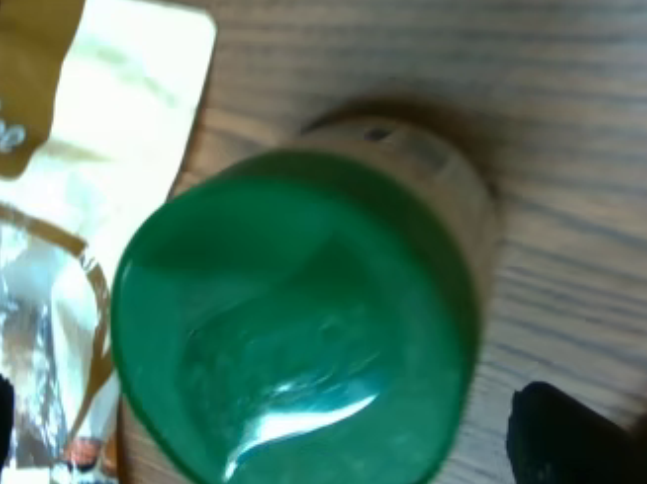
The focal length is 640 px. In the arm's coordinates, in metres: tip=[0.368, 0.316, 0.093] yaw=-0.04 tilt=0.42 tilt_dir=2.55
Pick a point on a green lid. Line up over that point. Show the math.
Green lid: at (293, 305)
Where the gripper would land: (281, 384)
Gap right in the image ≈ 0.001 m
Gap up in the image ≈ 0.013 m
Image right, in the arm's axes = (cos(yaw), sin(yaw)) = (cos(-0.04), sin(-0.04)) = (0.999, -0.040)
Image up, in the arm's axes = (-sin(yaw), cos(yaw)) = (0.040, 0.999)
Move = gap right × image right + gap up × image up = 0.001 × (0.999, -0.040) + 0.013 × (0.040, 0.999) = (0.002, 0.013) m
Target = tip + move = (0.368, 0.316) + (0.002, 0.013) = (0.370, 0.329) m
Distance to move = √(0.002² + 0.013²) = 0.013 m
Already lined up (within 0.02 m)? 0.013 < 0.02, so yes
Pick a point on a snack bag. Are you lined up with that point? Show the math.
Snack bag: at (38, 78)
Where the gripper would land: (281, 384)
Gap right in the image ≈ -0.109 m
Gap up in the image ≈ 0.042 m
Image right, in the arm's axes = (cos(yaw), sin(yaw)) = (cos(-0.04), sin(-0.04)) = (0.999, -0.040)
Image up, in the arm's axes = (-sin(yaw), cos(yaw)) = (0.040, 0.999)
Move = gap right × image right + gap up × image up = -0.109 × (0.999, -0.040) + 0.042 × (0.040, 0.999) = (-0.107, 0.046) m
Target = tip + move = (0.368, 0.316) + (-0.107, 0.046) = (0.261, 0.362) m
Distance to move = √((-0.107)² + 0.046²) = 0.116 m
Lined up (within 0.02 m)? 0.116 ≥ 0.02, so no
